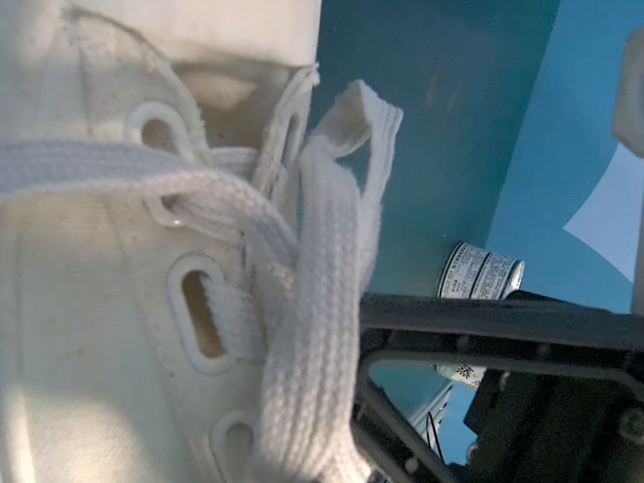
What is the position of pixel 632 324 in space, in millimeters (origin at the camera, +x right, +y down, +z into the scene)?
(63, 16, 100)

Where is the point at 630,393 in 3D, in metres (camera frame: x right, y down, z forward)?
(0.059, 0.028, 0.094)

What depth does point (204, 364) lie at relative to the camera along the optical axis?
0.096m

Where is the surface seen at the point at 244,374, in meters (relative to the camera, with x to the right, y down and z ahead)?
(-0.017, 0.027, 0.096)

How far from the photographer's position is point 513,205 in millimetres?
607

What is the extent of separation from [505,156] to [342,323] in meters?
0.531

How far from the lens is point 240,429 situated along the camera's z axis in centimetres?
9.8

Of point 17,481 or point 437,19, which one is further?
point 437,19

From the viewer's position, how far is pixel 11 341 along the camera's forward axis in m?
0.085

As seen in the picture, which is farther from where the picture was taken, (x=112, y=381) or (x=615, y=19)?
(x=615, y=19)

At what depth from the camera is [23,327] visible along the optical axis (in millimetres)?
85

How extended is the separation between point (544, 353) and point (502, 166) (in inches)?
19.81

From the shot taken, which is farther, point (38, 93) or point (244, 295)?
point (244, 295)

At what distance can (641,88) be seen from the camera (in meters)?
0.120

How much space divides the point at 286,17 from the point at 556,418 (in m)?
0.102

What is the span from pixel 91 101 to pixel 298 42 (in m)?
0.053

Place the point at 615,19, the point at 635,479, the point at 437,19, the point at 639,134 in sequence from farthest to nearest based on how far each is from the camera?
1. the point at 615,19
2. the point at 437,19
3. the point at 639,134
4. the point at 635,479

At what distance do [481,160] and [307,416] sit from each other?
1.423 ft

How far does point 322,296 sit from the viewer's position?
0.277 feet

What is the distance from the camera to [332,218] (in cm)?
8.9

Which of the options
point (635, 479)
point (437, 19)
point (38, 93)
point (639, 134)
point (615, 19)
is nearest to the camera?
point (38, 93)

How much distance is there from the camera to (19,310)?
0.084 m

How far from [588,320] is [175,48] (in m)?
0.098
